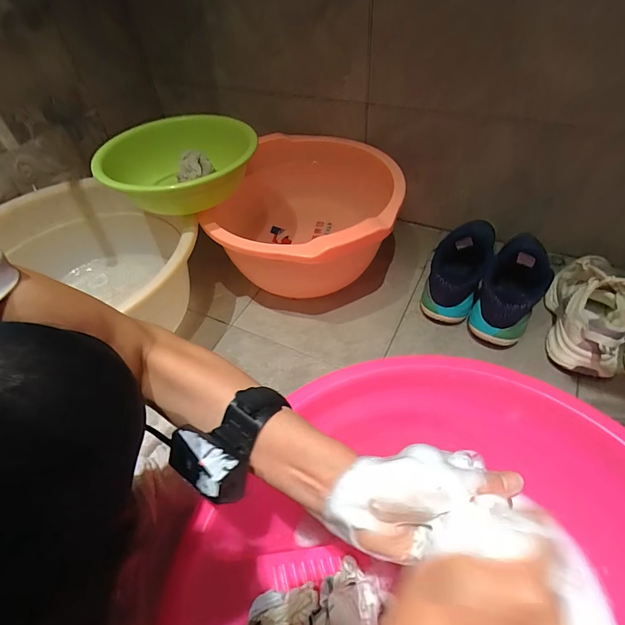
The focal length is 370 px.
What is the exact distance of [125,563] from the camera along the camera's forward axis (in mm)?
450

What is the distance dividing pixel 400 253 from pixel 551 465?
1.742 ft

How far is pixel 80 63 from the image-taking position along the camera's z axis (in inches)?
40.91

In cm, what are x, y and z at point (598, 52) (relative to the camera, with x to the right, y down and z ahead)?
(44.4, -40.3, 57.6)

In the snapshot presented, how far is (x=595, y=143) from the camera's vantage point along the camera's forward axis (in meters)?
0.657

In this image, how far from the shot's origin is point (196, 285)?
0.803m

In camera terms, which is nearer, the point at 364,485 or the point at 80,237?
the point at 364,485

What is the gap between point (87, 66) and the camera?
104.3 cm

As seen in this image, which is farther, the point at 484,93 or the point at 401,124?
the point at 401,124

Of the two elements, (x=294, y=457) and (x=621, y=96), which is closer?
(x=294, y=457)

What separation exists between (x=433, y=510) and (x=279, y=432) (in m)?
0.122

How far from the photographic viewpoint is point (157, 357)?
1.071ft

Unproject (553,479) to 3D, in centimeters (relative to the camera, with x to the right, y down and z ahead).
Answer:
(28.3, 19.7, 43.6)

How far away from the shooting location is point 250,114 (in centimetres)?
94.0

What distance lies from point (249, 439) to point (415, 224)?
756 millimetres

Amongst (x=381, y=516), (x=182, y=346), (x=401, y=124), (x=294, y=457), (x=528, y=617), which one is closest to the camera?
(x=528, y=617)

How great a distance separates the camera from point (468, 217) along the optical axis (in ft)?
2.786

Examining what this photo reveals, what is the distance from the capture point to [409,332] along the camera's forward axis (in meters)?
0.699

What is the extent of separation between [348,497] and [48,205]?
869 millimetres

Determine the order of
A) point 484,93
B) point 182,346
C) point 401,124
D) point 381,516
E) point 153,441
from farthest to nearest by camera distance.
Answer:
point 401,124, point 484,93, point 153,441, point 182,346, point 381,516

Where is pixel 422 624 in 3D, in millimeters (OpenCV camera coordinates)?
(65, 185, 219)

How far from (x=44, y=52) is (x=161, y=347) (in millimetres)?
729

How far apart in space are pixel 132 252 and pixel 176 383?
2.128 feet
